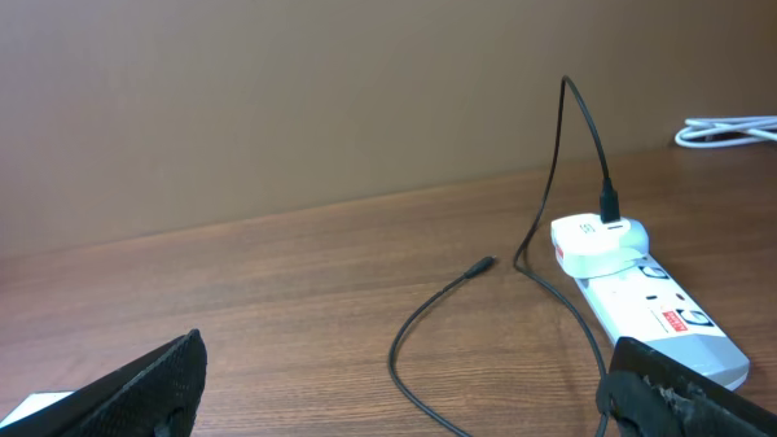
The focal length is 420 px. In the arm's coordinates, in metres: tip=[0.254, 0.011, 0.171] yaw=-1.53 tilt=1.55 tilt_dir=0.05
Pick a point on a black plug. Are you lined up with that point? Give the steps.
Black plug: pixel (608, 209)
Where the gripper would land if lowered straight down: below the image
Offset right in the image ≈ 0.142 m
Offset up in the image ≈ 0.238 m
Image right, in the arm's axes = (cos(yaw), sin(yaw)) = (cos(-1.53), sin(-1.53)) = (0.041, -0.999)
Image up, in the arm's axes = (-sin(yaw), cos(yaw)) = (0.999, 0.041)
Move = offset right × image right + offset up × image up = 0.142 × (0.041, -0.999) + 0.238 × (0.999, 0.041) = (0.244, -0.132) m
Target = tip + move = (0.254, 0.011) + (0.244, -0.132) = (0.498, -0.121) m
Length of the move = √(0.244² + (-0.132)²) = 0.277 m
Lined up (within 0.02 m)? 0.277 ≥ 0.02, so no
